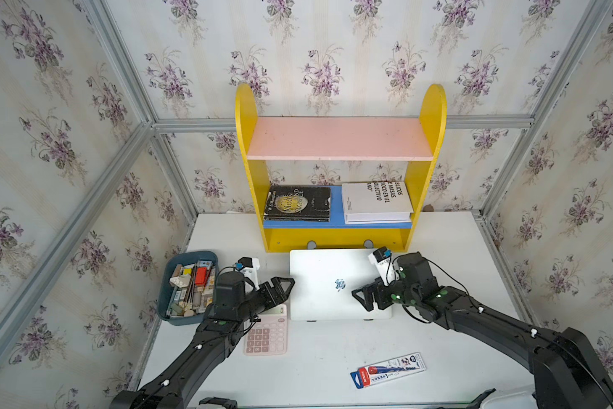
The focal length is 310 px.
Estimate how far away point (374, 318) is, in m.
0.935
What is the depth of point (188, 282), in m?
0.985
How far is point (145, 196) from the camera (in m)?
0.948
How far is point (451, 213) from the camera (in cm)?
126.0
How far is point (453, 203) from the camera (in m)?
1.263
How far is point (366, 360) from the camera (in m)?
0.861
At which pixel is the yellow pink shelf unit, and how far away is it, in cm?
(326, 181), 117.5 cm
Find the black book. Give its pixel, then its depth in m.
(284, 203), 1.042 m
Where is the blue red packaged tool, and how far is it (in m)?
(397, 367), 0.836 m
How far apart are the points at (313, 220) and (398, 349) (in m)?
0.465
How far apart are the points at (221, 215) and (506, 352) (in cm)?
107.7
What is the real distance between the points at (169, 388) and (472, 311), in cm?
52.3
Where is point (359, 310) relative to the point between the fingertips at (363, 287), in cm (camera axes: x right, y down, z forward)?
-0.9, 7.1, 3.1
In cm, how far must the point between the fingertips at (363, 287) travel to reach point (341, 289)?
8.8
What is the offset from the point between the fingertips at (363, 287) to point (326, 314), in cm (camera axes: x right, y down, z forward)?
-10.6, 8.4, 3.1
